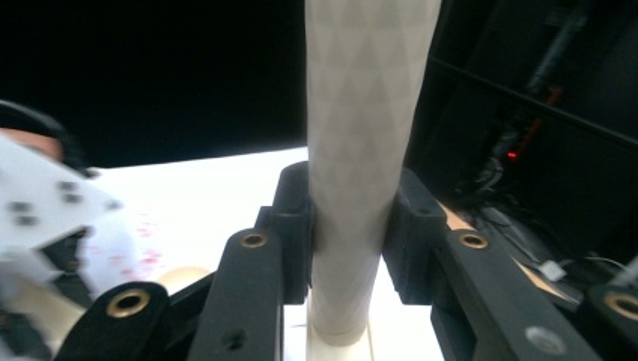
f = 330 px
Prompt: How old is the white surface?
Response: Can't tell from a photo

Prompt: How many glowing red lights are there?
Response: There is one glowing red light.

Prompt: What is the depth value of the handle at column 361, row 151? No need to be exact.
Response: 7 centimeters

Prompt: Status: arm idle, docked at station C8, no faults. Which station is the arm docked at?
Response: Station C8

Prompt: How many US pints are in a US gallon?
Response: There are 8 US pints in a US gallon.

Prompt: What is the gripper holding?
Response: A pale rod with a triangle pattern

